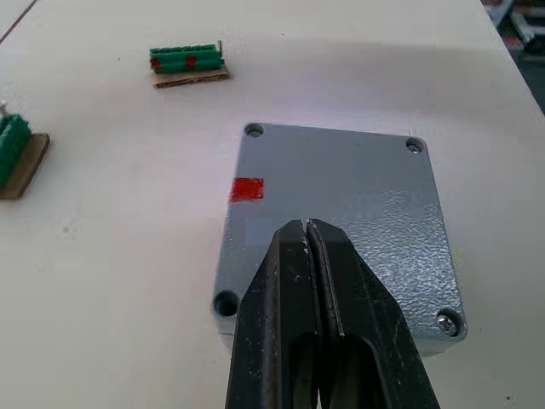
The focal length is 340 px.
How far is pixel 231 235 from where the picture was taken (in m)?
0.108

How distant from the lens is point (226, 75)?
0.765 ft

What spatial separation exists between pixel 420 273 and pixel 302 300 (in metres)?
0.054

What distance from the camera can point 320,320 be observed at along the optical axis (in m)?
0.062

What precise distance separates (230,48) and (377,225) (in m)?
0.202

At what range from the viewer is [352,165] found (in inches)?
4.87

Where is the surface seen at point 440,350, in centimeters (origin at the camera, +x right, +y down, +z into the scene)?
(4.8, 4.3, 9.6)

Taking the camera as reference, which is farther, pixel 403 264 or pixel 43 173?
pixel 43 173

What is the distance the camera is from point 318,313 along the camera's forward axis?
2.44 inches

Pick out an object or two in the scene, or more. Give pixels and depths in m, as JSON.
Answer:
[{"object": "lid", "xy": [341, 195], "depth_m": 0.117}]

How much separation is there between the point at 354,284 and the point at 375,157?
0.072 metres

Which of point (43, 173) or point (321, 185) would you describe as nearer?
point (321, 185)

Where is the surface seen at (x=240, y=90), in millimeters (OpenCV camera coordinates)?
(-23, -77, 229)

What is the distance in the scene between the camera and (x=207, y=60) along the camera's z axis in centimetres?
22.6

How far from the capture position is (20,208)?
170 millimetres

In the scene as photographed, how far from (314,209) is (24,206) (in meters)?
0.154

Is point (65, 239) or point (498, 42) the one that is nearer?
point (65, 239)

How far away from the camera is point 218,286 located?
0.309 ft
